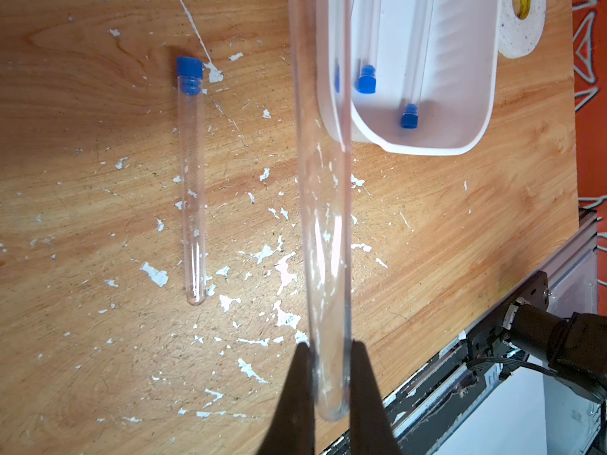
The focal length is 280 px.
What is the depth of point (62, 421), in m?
0.178
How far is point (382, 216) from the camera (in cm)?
28.8
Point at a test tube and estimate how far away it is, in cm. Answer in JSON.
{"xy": [190, 65], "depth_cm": 17.9}
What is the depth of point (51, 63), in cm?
15.8
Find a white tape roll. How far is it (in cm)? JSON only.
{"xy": [518, 31], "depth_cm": 35.3}
